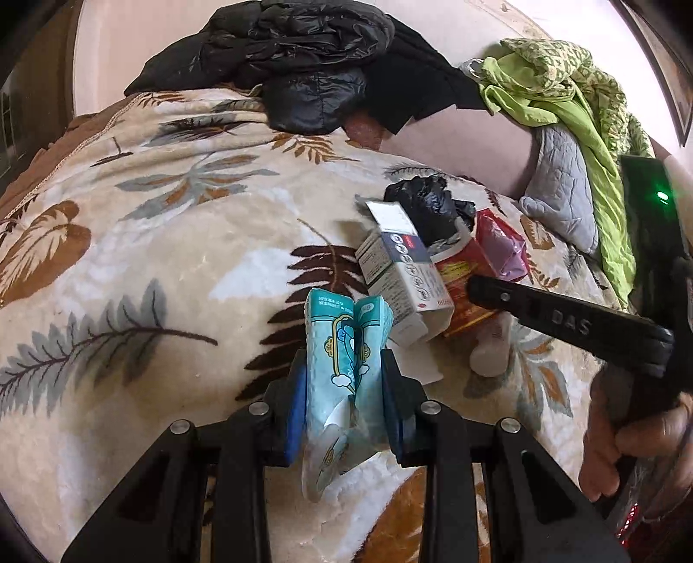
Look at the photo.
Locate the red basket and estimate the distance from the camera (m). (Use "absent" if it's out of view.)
absent
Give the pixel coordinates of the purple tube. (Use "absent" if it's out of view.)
absent
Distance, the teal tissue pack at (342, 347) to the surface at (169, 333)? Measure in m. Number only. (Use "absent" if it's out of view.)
0.097
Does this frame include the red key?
No
